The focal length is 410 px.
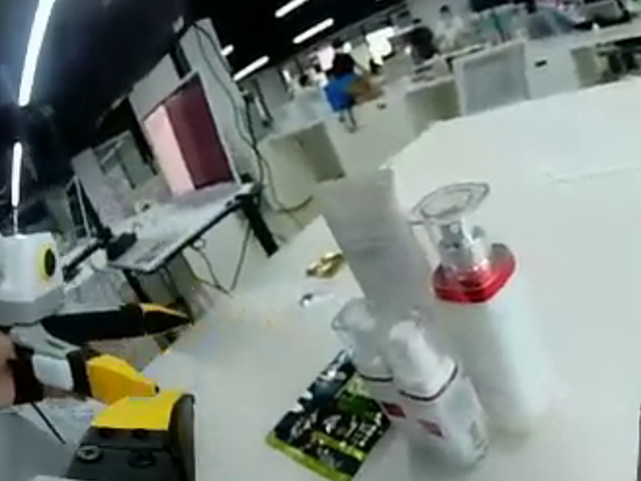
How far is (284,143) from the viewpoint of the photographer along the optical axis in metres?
3.56

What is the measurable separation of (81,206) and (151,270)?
999 millimetres

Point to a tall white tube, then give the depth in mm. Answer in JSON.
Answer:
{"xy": [380, 237], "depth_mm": 226}

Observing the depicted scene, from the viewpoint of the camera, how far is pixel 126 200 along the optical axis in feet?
15.62

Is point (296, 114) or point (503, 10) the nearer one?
point (296, 114)

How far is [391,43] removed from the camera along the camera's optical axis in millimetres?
4644

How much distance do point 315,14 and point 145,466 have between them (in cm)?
565.8

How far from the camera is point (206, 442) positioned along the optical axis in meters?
0.37

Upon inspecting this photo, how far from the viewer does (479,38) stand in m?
4.22

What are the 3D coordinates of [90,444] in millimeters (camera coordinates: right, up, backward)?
(-59, -50, -81)

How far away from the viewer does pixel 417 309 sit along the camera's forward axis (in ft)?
0.69

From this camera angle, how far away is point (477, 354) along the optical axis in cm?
20.6

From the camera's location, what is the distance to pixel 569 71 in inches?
74.87

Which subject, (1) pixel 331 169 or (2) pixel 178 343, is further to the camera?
(1) pixel 331 169

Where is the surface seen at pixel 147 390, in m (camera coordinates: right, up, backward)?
(-0.112, -0.094, -0.233)

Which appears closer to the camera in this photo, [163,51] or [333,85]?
[163,51]

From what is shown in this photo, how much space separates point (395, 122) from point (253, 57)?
3268 millimetres

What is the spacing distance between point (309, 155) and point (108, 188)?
2.89 metres

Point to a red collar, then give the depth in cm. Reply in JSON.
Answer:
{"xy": [475, 280], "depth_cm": 18.8}
